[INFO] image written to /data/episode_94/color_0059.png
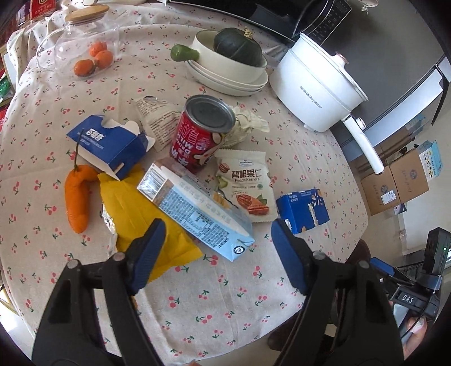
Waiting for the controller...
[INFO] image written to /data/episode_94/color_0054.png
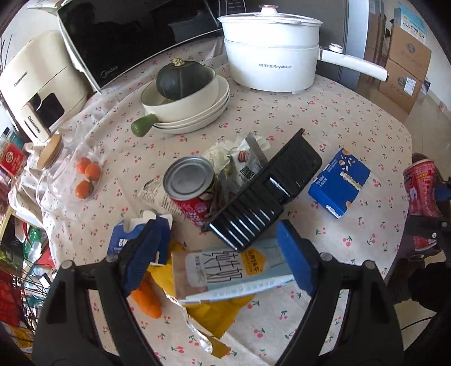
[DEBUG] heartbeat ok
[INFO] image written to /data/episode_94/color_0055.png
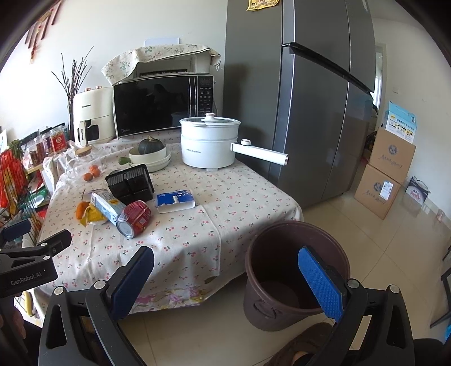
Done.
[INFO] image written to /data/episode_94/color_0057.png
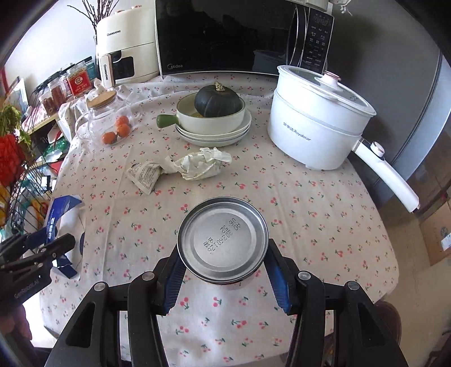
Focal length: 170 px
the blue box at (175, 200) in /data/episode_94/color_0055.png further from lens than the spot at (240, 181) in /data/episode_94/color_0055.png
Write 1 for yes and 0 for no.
0
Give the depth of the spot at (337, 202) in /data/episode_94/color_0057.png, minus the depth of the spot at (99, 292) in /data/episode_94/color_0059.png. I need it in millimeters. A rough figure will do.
186 millimeters
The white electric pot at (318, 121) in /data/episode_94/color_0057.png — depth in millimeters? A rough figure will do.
255 millimeters
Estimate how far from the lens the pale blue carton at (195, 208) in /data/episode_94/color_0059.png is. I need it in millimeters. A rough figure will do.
147 millimeters
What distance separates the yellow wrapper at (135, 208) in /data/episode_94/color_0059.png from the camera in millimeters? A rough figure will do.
142 millimeters
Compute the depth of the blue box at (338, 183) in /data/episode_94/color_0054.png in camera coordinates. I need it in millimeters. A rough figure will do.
178 millimeters
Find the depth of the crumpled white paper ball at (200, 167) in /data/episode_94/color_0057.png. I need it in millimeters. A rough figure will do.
281 millimeters
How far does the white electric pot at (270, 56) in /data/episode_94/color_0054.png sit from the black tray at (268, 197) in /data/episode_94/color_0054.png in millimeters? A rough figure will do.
286 millimeters
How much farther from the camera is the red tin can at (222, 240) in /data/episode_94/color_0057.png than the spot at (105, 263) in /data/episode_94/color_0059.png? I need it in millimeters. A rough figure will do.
32 millimeters
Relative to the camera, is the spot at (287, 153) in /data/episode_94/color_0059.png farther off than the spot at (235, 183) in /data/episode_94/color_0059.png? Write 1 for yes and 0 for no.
1
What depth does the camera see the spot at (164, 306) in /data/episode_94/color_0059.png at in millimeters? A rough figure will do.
138 millimeters
